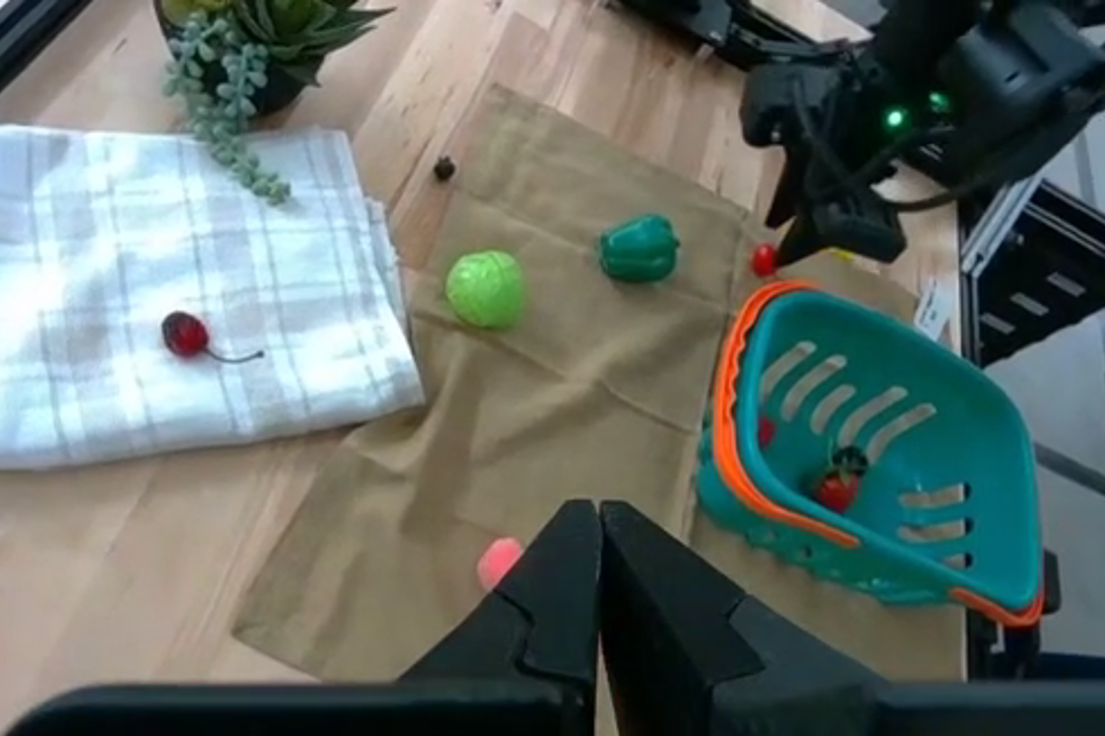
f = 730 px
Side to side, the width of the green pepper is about two inches.
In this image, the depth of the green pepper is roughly twenty inches.
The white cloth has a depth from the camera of fifteen inches.
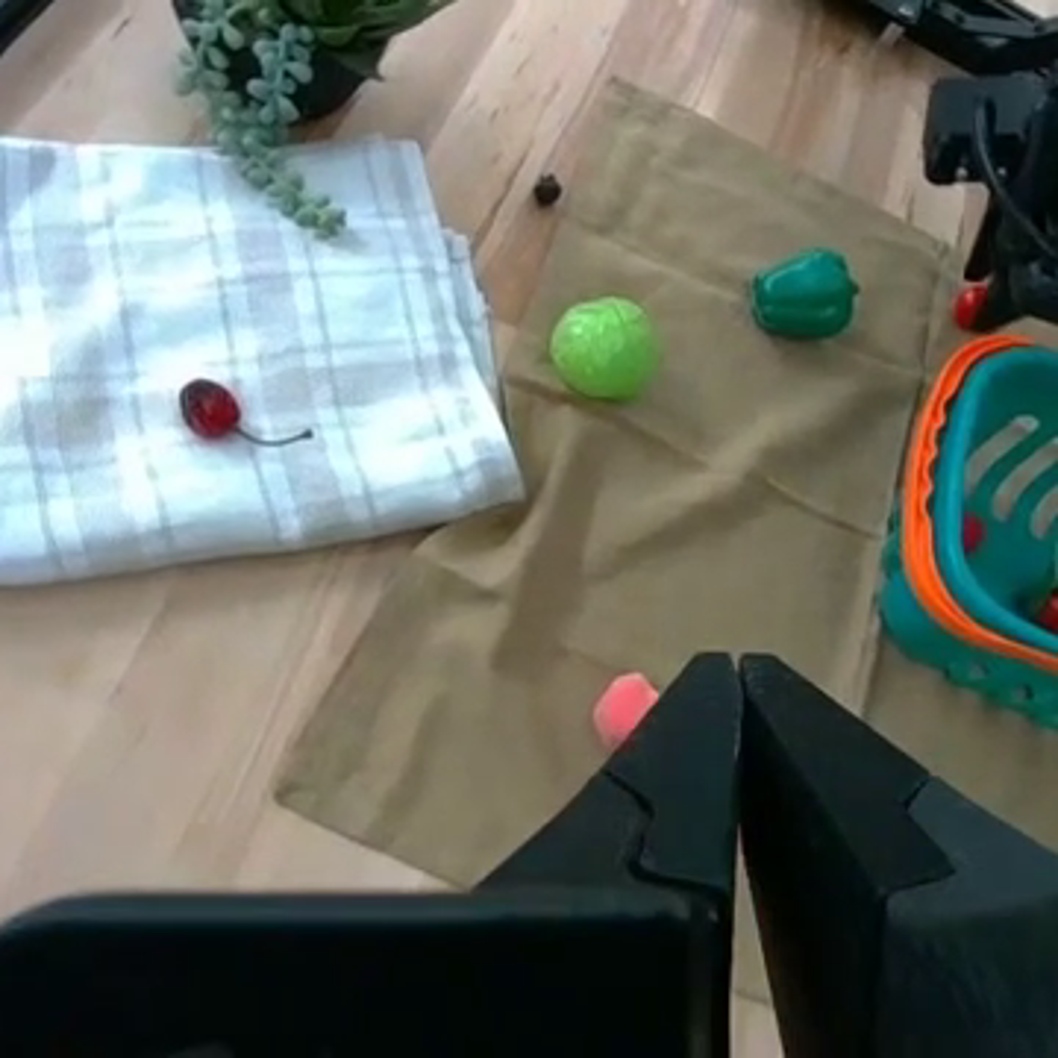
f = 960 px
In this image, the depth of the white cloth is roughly fifteen inches.
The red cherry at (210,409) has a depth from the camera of fifteen inches.
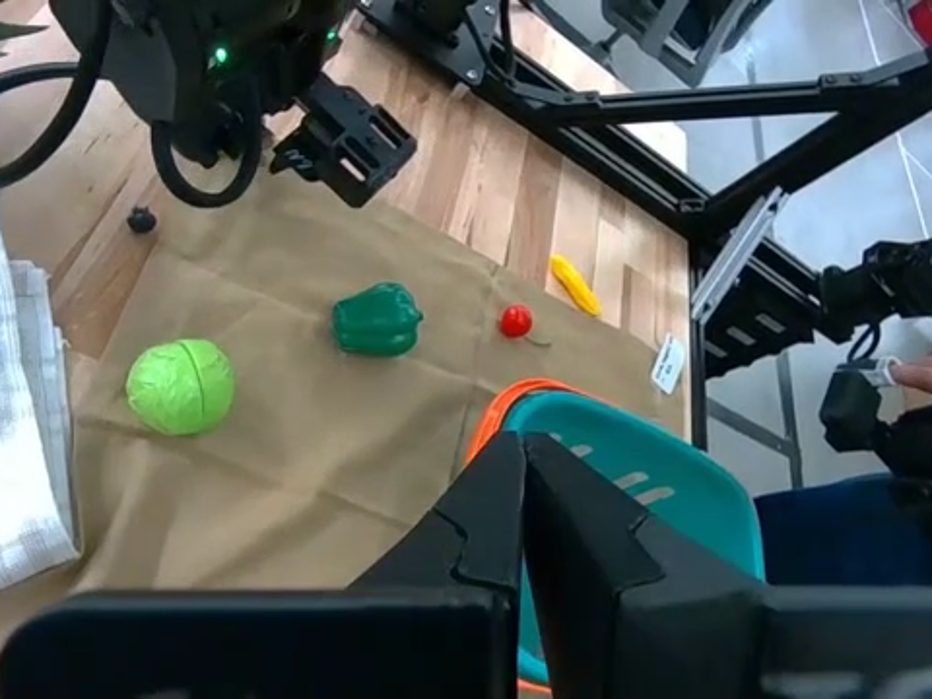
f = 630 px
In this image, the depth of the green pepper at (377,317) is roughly fifteen inches.
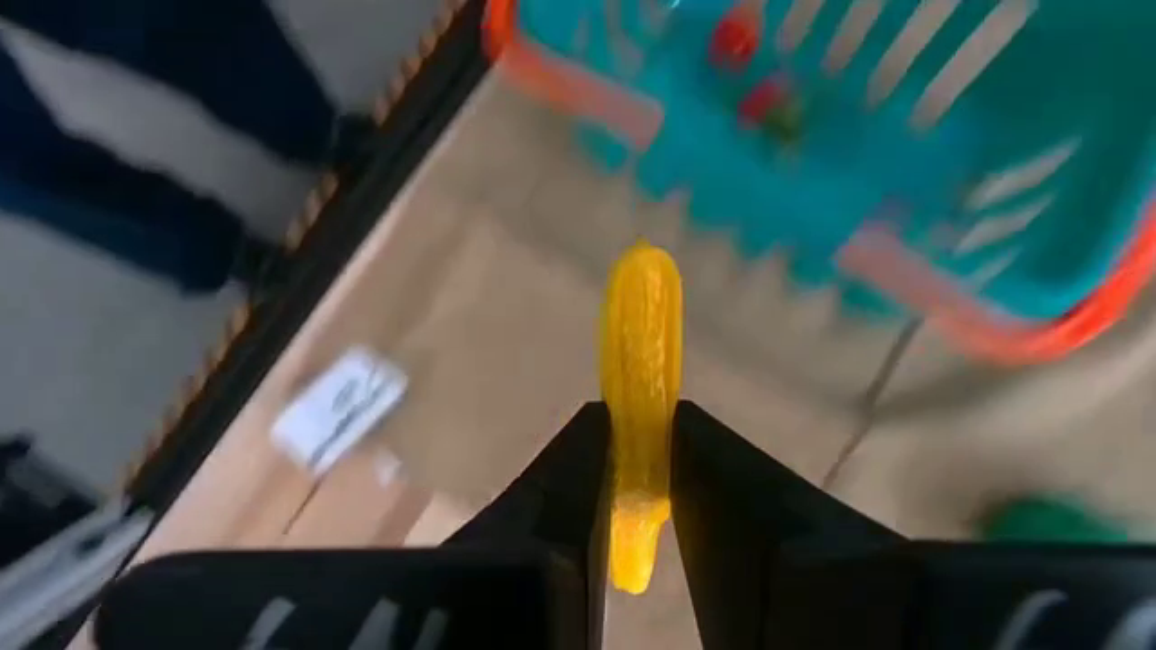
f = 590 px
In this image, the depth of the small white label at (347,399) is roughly ten inches.
